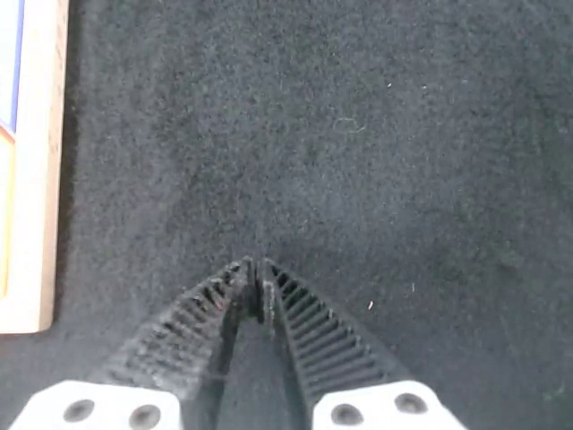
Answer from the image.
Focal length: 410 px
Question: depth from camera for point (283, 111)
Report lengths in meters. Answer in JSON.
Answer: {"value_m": 0.145}

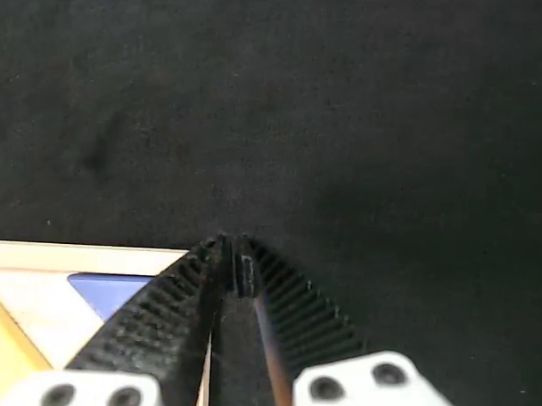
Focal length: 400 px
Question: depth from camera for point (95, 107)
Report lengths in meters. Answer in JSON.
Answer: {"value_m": 0.172}

